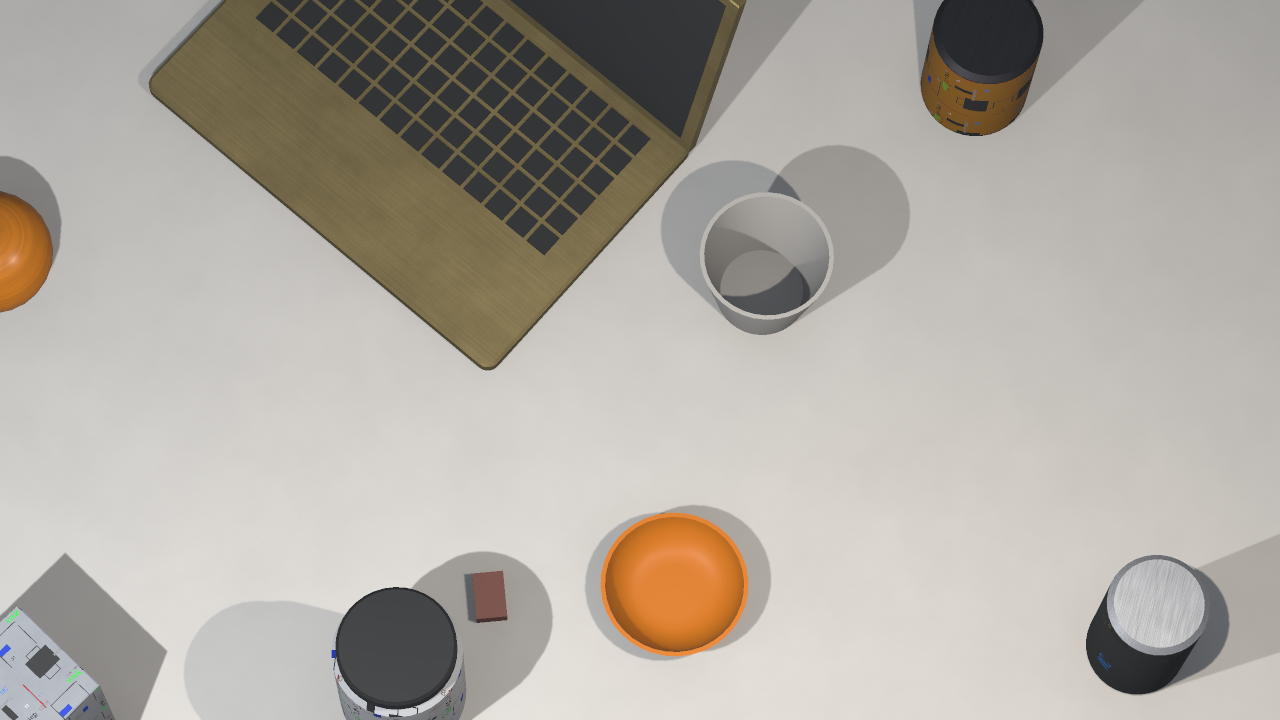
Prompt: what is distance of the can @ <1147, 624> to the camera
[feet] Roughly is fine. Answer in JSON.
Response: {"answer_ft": 9}

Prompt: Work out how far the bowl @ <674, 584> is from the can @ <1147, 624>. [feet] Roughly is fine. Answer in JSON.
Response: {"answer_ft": 1}

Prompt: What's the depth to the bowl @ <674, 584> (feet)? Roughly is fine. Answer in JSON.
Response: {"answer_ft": 9}

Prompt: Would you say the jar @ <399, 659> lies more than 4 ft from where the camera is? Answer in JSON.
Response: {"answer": true}

